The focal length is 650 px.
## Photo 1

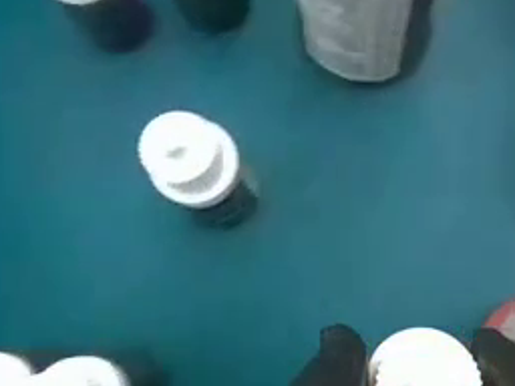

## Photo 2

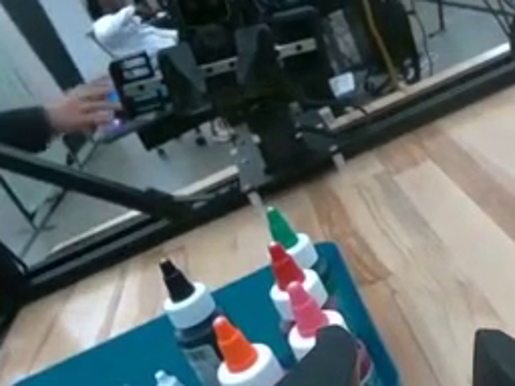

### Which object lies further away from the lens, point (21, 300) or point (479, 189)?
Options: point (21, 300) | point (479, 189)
point (21, 300)

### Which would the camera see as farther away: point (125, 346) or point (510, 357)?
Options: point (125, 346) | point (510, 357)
point (125, 346)

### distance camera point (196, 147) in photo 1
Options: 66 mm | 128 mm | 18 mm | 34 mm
128 mm

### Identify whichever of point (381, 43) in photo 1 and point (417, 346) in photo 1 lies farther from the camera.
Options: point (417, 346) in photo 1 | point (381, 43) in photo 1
point (381, 43) in photo 1

